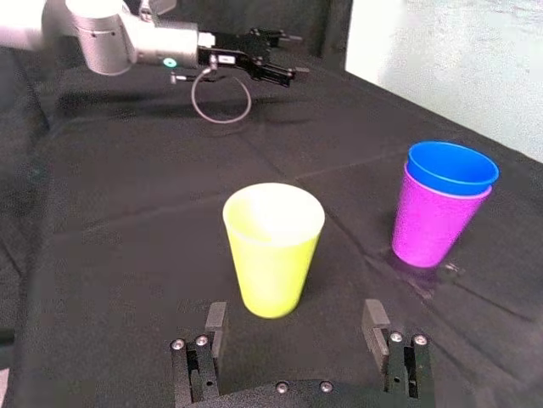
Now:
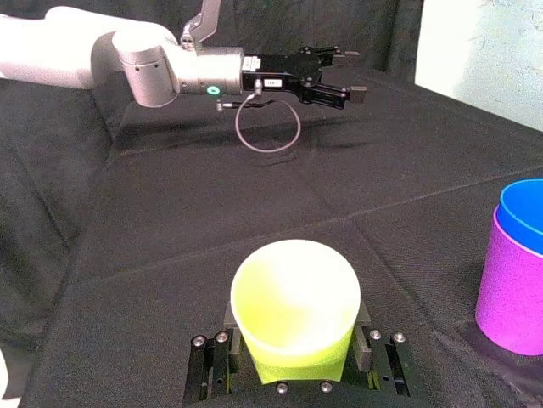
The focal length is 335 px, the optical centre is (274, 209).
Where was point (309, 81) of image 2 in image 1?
[259, 60]
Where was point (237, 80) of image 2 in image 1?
[193, 54]
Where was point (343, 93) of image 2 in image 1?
[289, 72]
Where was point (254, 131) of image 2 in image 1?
[205, 105]
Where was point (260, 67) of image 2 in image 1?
[215, 44]
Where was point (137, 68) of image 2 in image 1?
[93, 34]
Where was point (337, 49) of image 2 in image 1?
[282, 33]
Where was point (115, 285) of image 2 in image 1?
[92, 235]
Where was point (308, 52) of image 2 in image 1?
[257, 33]
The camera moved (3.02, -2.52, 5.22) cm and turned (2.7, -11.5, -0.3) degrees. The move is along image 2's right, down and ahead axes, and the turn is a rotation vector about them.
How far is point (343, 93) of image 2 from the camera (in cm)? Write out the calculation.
Same point in image 1: (289, 72)
Lens distortion: small
With the camera's turn undone = (289, 72) rotated by (-2.7, 11.5, 0.3) degrees = (358, 87)
Shift in x = 358 - 343 = 15 px
Pixels from centre = 358 - 274 = 84 px
Depth = (focal length * move right - pixels from centre * move ahead) / shift = (335 * 3.02 - 84 * 5.22) / 15 = (1011.7 - 438.48) / 15 = 573.22 / 15 = 38.2 cm
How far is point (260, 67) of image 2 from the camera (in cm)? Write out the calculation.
Same point in image 1: (215, 44)
Lens distortion: small
With the camera's turn undone = (215, 44) rotated by (-2.7, 11.5, 0.3) degrees = (284, 65)
Shift in x = 284 - 260 = 24 px
Pixels from centre = 284 - 274 = 10 px
Depth = (focal length * move right - pixels from centre * move ahead) / shift = (335 * 3.02 - 10 * 5.22) / 24 = (1011.7 - 52.2) / 24 = 959.5 / 24 = 40.0 cm
